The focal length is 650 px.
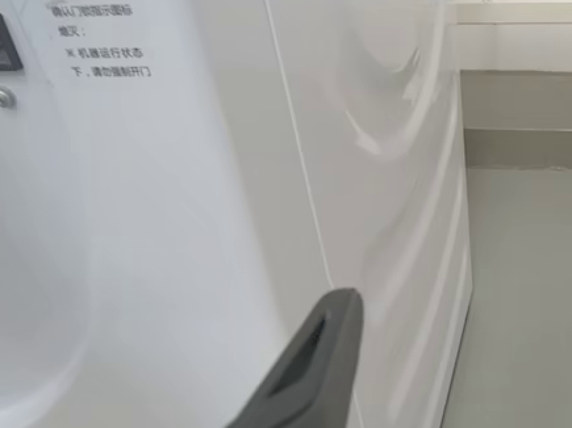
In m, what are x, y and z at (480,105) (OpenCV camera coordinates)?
(0.309, -0.177, 1.009)

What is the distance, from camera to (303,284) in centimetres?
30.0

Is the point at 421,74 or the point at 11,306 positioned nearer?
the point at 11,306

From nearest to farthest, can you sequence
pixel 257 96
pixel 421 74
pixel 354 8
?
pixel 257 96
pixel 354 8
pixel 421 74

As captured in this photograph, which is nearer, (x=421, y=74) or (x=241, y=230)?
(x=241, y=230)

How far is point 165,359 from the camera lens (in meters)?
0.32

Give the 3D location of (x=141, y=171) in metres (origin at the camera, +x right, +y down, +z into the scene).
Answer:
(-0.050, -0.016, 0.257)

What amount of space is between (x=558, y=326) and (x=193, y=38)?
583mm

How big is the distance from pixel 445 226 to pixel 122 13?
39.5cm

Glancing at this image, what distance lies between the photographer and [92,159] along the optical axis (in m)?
0.26

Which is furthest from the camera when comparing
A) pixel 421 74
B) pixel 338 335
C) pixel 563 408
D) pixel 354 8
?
pixel 563 408

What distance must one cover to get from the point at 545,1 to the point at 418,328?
634mm

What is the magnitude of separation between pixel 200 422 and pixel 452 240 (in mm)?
337

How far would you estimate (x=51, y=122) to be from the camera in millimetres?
285

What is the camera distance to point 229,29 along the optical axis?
0.23 m

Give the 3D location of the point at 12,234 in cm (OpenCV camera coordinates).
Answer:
(-12.1, 0.9, 33.7)

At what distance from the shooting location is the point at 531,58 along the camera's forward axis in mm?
1034

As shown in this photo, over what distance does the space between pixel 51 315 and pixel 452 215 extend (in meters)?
0.36

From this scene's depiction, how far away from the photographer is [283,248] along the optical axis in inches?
11.03

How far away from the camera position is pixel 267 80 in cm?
25.8

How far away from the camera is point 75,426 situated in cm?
38.0

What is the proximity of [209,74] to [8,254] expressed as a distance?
0.561ft

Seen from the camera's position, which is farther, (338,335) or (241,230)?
(241,230)
